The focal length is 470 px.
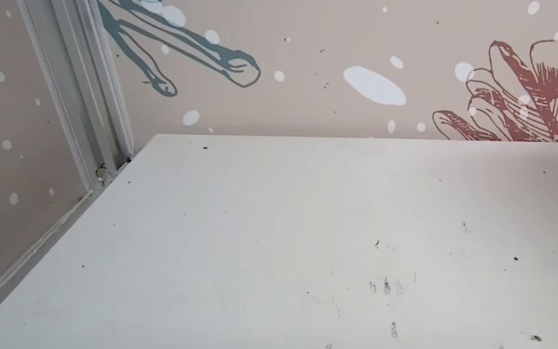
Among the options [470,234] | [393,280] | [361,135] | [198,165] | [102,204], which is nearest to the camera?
[393,280]

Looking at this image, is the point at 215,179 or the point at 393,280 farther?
the point at 215,179

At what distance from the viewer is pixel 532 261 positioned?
0.298 metres

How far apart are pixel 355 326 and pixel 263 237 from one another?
0.112 m

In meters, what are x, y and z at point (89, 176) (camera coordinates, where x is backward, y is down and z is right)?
(-0.543, 0.006, -0.176)

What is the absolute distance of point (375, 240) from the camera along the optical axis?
344 mm

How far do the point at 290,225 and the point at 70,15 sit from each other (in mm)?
271

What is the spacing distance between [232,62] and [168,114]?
0.086 m

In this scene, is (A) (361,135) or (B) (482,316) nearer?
(B) (482,316)

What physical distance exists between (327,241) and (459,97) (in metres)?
0.222

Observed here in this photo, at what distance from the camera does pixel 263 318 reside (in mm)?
294

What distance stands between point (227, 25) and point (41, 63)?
0.161 meters

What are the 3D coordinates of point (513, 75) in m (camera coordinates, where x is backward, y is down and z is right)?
(-0.444, -0.095, 0.234)

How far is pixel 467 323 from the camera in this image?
262 millimetres

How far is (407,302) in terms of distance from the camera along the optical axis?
11.19 inches

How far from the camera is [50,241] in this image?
478mm

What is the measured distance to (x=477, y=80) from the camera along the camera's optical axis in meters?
0.454

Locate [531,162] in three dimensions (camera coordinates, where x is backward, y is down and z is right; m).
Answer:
(-0.415, -0.012, 0.241)

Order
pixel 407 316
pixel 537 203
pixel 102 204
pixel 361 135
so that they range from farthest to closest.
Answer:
pixel 361 135 → pixel 102 204 → pixel 537 203 → pixel 407 316

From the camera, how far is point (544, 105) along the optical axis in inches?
17.59

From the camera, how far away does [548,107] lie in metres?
0.447

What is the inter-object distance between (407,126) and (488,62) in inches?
3.94

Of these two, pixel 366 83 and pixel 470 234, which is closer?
pixel 470 234
